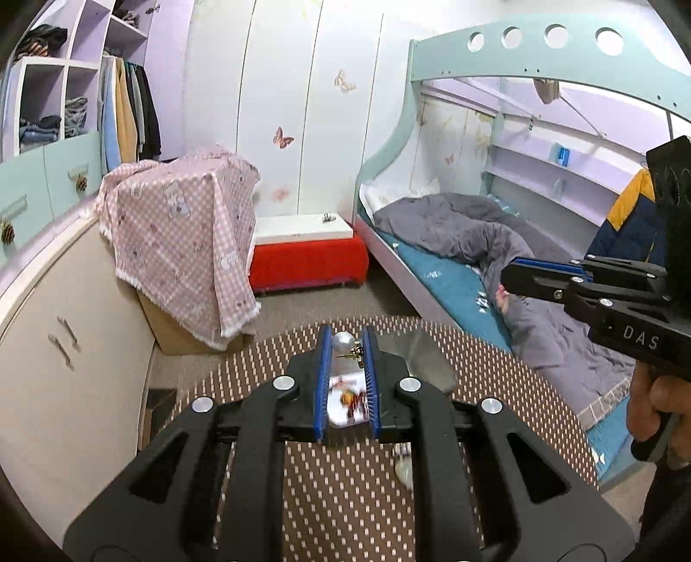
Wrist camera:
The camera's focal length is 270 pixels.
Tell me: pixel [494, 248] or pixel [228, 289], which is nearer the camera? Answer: Pixel [228, 289].
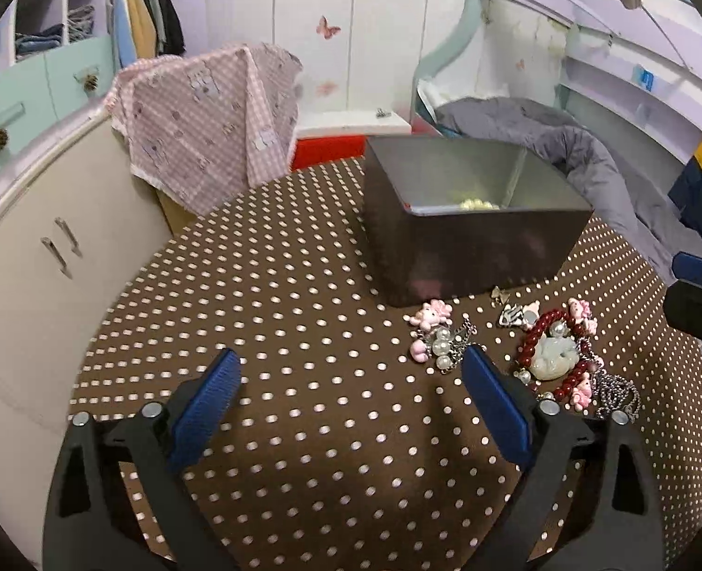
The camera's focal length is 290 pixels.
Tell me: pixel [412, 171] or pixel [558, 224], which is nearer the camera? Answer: Pixel [558, 224].
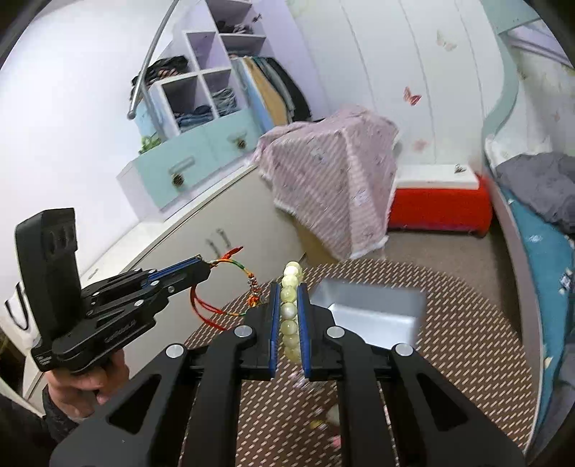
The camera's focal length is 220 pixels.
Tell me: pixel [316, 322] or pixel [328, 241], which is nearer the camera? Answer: Pixel [316, 322].
